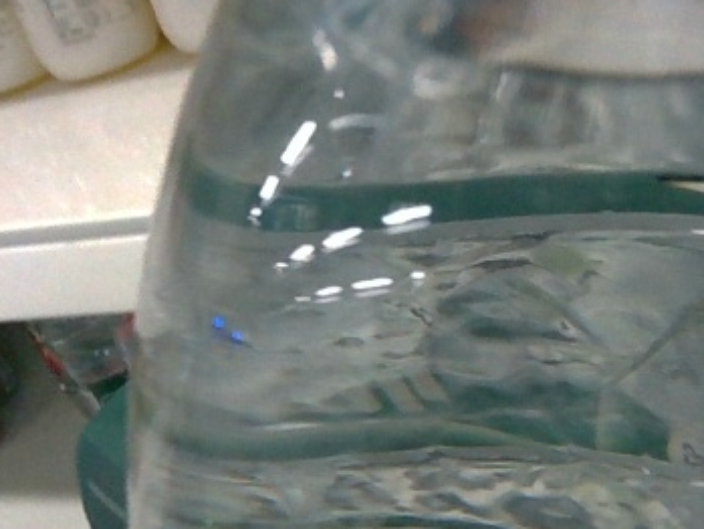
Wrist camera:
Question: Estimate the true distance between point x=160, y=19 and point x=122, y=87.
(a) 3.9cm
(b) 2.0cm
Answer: a

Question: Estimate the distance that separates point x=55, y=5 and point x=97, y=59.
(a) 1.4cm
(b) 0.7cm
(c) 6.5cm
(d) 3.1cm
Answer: d

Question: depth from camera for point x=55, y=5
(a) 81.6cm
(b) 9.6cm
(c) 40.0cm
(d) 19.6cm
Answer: c

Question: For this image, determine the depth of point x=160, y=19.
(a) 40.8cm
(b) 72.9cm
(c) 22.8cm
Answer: a

